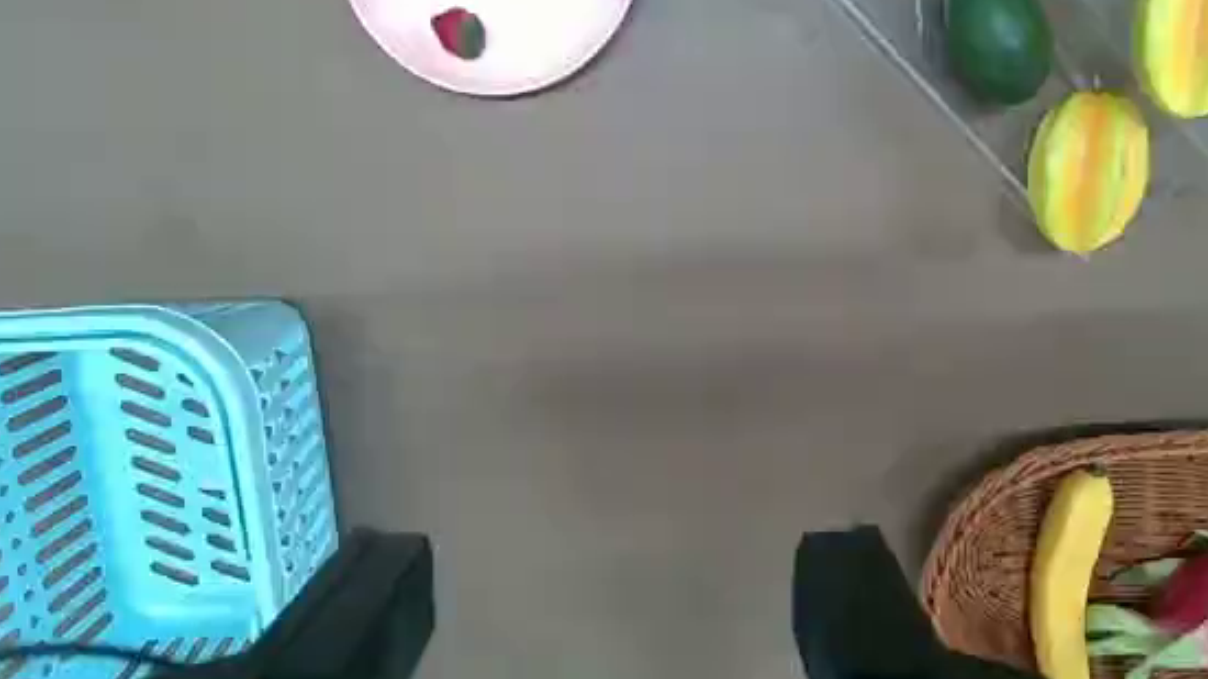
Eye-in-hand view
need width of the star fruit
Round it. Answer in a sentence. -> Side to side, the width of the star fruit is about 0.07 metres.
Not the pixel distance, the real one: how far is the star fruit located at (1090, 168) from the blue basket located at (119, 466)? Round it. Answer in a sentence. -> A straight line from the star fruit to the blue basket would be 0.71 metres long.
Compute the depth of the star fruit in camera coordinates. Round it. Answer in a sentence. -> The star fruit is at a depth of 0.52 metres.
